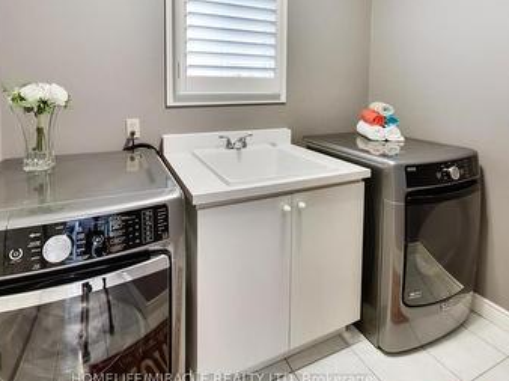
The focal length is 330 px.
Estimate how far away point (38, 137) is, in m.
1.324
